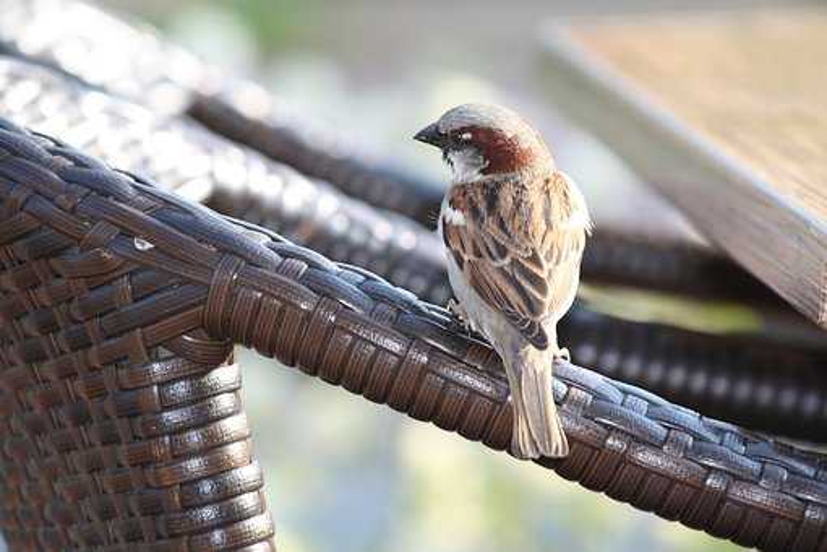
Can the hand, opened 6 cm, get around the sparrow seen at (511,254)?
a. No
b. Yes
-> b. Yes
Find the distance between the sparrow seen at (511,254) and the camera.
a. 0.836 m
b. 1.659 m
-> a. 0.836 m
